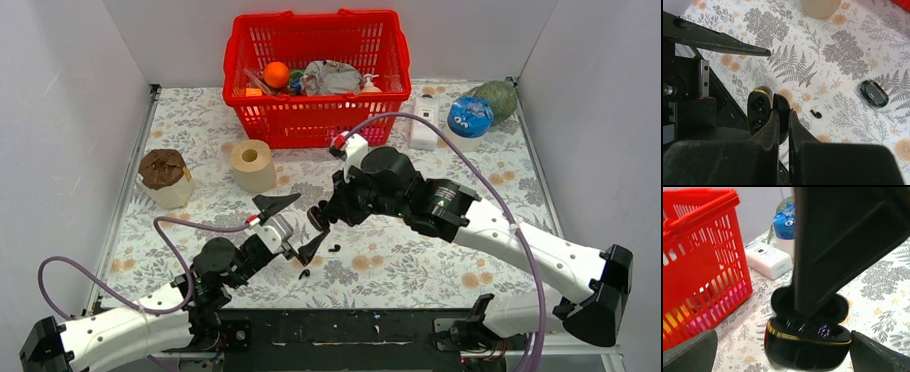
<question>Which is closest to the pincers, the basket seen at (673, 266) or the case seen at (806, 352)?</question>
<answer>case</answer>
